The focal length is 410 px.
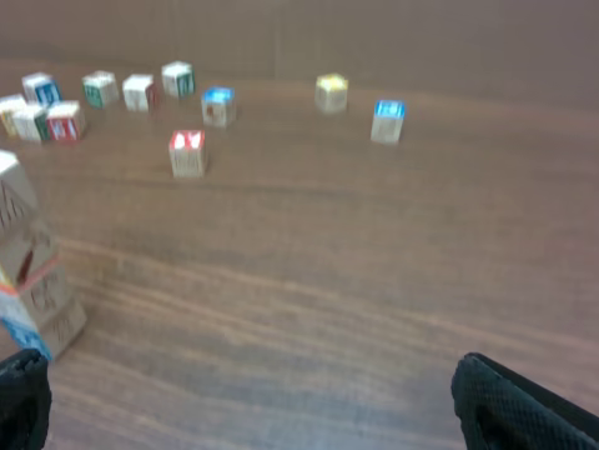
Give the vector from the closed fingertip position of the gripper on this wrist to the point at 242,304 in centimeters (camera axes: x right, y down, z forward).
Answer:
(-2.8, 1.8, 17.0)

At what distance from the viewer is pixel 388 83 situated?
54.4cm

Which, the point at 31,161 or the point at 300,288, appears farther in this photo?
the point at 31,161

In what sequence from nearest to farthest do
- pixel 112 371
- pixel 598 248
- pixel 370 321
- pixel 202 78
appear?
pixel 112 371
pixel 370 321
pixel 598 248
pixel 202 78

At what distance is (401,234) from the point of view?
32.5cm

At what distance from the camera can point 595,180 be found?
39.3cm

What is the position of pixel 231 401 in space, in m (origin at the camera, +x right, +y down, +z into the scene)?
(-0.037, 0.094, 0.214)

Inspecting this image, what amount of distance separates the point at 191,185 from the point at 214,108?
4.82 inches

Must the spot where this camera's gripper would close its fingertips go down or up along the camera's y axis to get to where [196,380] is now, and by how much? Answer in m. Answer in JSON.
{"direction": "down", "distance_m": 0.053}

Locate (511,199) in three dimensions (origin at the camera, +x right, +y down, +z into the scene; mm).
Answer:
(181, -22, 366)

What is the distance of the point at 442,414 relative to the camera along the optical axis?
217 millimetres

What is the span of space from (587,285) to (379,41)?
36.2 cm

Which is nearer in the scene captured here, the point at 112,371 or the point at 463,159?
the point at 112,371

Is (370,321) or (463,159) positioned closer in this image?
(370,321)

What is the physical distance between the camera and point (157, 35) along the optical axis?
0.575m

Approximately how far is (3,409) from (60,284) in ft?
0.525

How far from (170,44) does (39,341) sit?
496 millimetres

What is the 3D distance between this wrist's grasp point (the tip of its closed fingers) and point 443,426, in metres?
0.158

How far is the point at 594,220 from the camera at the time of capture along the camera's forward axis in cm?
34.7

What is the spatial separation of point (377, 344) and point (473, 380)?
16.1 cm

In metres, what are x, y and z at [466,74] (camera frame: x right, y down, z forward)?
(0.203, -0.185, 0.517)

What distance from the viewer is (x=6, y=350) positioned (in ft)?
0.746

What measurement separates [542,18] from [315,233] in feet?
1.220

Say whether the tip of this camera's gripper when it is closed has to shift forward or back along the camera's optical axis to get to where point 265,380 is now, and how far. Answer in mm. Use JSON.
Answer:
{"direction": "forward", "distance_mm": 130}

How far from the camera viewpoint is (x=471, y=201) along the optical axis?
36.1cm

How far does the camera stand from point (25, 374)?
7.8cm

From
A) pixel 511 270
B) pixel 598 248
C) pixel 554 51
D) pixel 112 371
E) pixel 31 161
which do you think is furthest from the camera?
pixel 554 51
